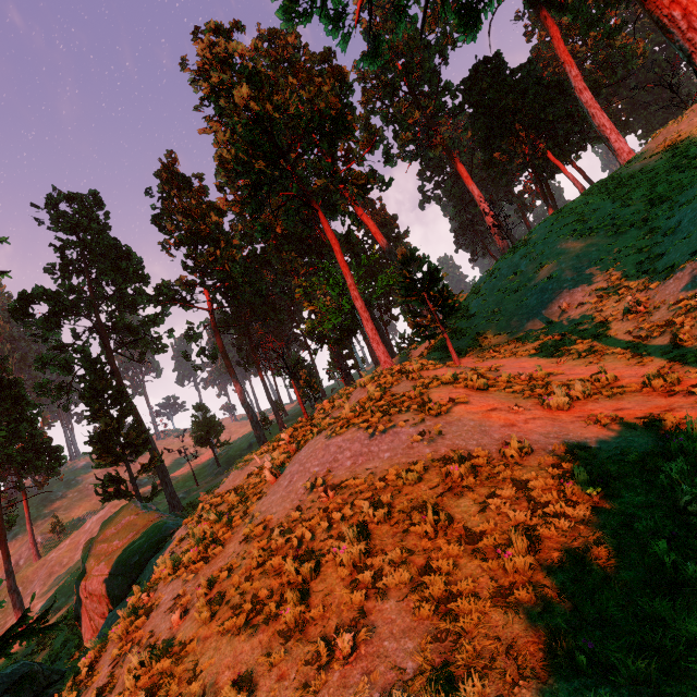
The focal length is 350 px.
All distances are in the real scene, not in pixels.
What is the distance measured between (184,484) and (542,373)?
48313mm

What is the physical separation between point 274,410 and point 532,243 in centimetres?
3667

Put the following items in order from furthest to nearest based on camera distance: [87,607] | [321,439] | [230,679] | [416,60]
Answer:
1. [416,60]
2. [87,607]
3. [321,439]
4. [230,679]

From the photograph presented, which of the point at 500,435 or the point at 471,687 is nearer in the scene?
the point at 471,687

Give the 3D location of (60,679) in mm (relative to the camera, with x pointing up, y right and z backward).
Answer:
(-10981, -9570, -11578)

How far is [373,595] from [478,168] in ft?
243

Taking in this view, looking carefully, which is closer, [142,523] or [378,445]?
[378,445]

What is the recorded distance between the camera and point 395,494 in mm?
6176

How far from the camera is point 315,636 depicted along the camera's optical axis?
175 inches

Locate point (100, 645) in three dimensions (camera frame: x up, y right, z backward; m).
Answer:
(-6.97, -5.82, -8.19)

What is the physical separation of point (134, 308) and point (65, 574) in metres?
27.4

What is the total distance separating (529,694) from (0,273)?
38.8 metres

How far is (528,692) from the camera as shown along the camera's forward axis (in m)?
2.92

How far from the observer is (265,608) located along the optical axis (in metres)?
5.10

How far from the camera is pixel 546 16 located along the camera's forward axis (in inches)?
1199

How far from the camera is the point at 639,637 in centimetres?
292

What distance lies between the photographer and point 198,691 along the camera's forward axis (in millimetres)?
4648

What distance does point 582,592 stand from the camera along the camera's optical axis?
3.52 metres

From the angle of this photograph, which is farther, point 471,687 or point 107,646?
point 107,646

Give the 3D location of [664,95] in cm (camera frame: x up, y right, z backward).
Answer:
(5113, 6389, -7038)

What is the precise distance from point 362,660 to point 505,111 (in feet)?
158

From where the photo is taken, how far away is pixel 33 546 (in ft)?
146

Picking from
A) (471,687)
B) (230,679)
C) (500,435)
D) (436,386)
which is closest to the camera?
(471,687)
